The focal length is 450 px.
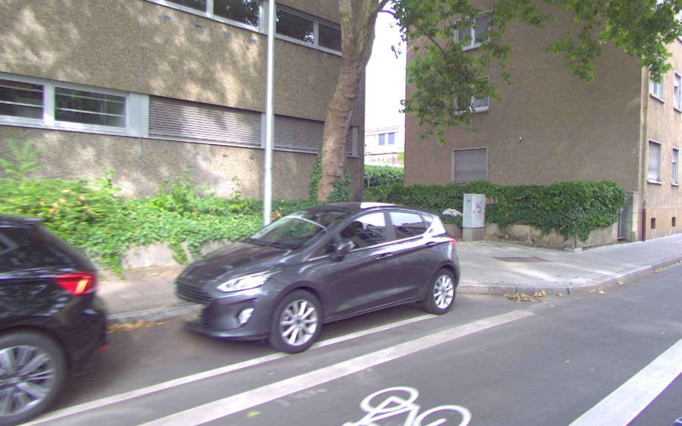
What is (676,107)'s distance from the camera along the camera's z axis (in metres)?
18.2

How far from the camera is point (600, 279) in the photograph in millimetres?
8420

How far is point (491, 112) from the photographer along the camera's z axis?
19476mm

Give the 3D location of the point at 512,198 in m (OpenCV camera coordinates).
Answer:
(5.02, -0.43, 13.45)

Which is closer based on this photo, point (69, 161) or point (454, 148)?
point (69, 161)

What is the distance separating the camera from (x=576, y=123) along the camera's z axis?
55.8 feet

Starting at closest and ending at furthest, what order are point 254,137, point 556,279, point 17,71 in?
point 556,279 → point 17,71 → point 254,137

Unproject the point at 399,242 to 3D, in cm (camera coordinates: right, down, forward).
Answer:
(72, 35, 565)

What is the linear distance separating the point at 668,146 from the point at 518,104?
561 cm

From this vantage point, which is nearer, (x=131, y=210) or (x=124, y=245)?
(x=124, y=245)

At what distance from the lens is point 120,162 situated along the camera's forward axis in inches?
480

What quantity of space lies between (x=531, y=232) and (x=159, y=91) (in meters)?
11.3

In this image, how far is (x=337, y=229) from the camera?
499 cm

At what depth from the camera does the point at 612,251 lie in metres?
12.0

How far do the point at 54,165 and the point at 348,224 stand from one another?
9.48m

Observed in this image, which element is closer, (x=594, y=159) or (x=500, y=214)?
(x=500, y=214)

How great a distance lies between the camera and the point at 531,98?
1909cm

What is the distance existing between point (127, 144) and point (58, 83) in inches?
85.2

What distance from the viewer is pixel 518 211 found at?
1324cm

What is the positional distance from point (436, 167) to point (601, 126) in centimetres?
715

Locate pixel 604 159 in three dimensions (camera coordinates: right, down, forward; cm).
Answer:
(936, -183, 1634)

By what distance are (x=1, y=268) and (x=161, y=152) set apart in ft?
34.7

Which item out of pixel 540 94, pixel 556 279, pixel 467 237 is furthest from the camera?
pixel 540 94
